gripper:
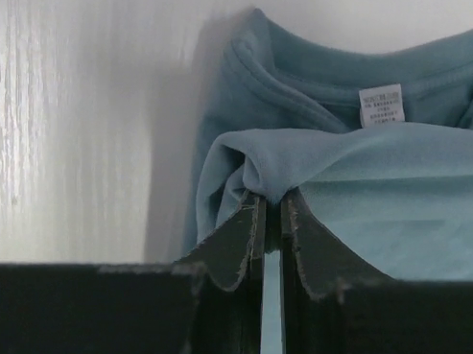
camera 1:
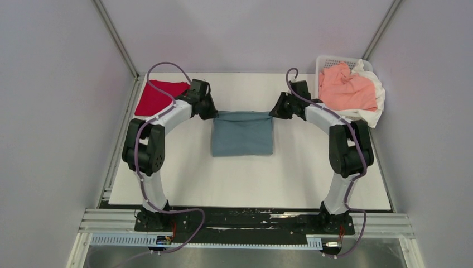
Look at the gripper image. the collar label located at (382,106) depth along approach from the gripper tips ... 0.08 metres
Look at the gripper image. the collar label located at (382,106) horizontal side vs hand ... right
